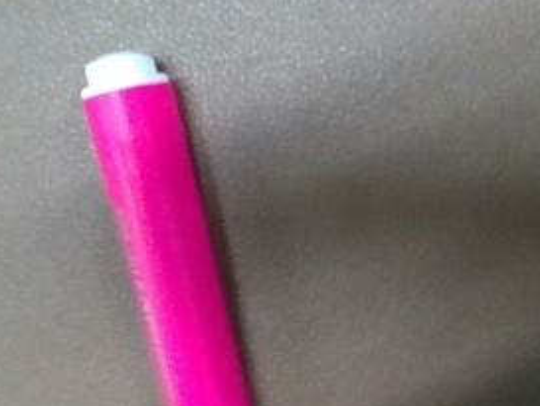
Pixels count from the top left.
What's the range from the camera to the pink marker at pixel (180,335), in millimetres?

About 131 mm from the camera.

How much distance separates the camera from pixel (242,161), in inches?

Pixel (242,161) sits about 5.3 in away.

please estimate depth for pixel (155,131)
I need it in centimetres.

It's 12.8 cm away.

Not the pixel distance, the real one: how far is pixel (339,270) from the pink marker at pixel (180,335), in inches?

Around 1.2 in, point to point.

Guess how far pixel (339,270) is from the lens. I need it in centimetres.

Its depth is about 13.5 cm.

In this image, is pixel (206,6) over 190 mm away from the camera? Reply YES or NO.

NO

